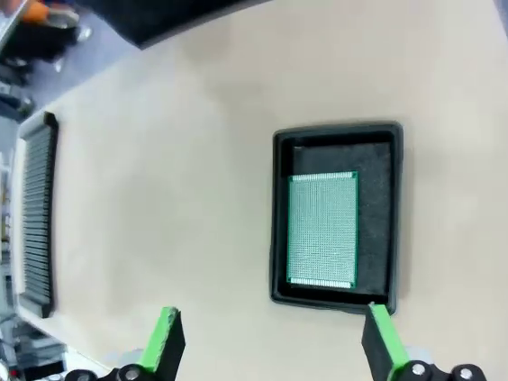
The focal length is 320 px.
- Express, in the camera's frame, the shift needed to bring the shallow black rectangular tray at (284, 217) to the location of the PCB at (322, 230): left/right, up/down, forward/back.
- Right by 4.1 cm, then down by 1.4 cm, then back by 1.1 cm
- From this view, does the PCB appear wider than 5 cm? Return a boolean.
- True
